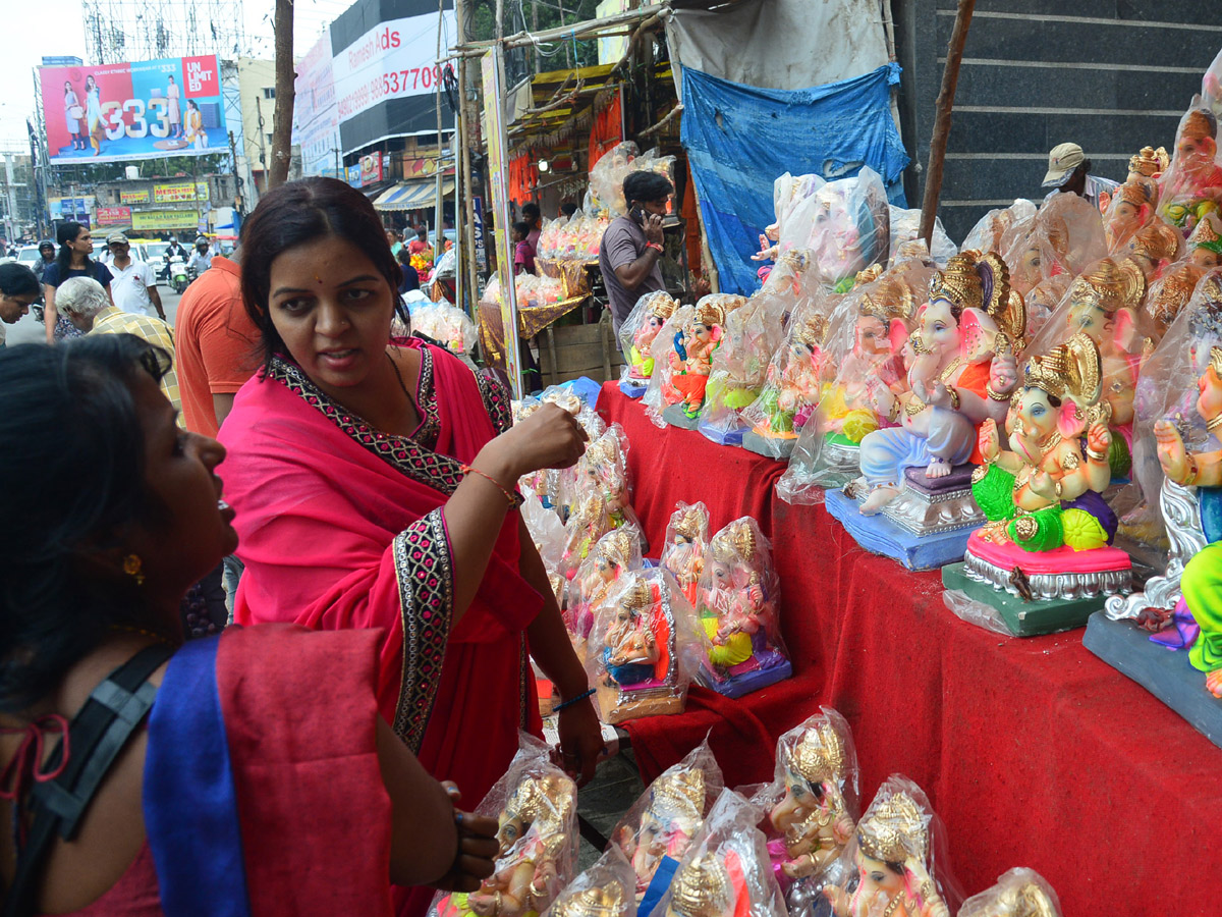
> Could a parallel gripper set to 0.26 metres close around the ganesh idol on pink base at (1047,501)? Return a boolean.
true
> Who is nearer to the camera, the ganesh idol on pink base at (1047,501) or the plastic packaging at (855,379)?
the ganesh idol on pink base
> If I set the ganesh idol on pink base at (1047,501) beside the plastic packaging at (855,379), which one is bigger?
the plastic packaging
